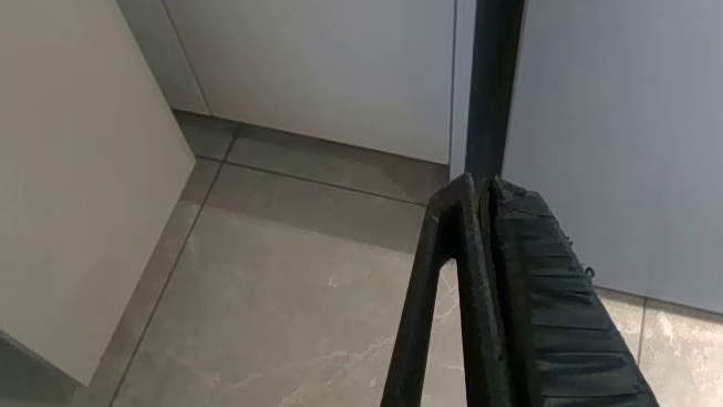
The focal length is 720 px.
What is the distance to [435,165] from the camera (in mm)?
926

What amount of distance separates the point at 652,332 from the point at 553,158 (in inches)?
11.61

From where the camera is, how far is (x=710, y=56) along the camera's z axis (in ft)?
1.629

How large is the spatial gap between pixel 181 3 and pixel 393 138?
283 millimetres

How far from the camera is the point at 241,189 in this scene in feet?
3.127

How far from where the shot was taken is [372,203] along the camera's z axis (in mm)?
917

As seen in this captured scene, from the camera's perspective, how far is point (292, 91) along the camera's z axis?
2.844 ft

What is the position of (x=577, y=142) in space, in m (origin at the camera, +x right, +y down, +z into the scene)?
(0.198, -0.056, 0.643)

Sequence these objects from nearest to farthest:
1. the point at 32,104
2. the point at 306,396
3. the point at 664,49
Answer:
1. the point at 664,49
2. the point at 32,104
3. the point at 306,396

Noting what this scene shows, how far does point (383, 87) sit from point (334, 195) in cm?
18.9

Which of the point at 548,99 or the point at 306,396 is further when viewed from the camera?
the point at 306,396

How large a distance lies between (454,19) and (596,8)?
0.186 m

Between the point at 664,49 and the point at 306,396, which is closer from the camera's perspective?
the point at 664,49

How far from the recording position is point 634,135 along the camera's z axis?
0.604 m

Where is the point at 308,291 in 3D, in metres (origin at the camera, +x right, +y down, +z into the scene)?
(-0.063, 0.107, 0.880)

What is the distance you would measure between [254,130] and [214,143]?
0.183 feet

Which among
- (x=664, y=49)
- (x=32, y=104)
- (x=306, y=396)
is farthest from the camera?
(x=306, y=396)

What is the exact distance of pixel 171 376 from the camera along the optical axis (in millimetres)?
860

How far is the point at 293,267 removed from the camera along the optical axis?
89.6cm

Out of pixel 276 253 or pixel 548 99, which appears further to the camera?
pixel 276 253

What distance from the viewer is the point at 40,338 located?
2.408ft

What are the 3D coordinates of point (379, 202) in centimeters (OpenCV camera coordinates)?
(2.4, -0.1, 91.6)

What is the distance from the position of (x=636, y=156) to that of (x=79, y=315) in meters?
0.594
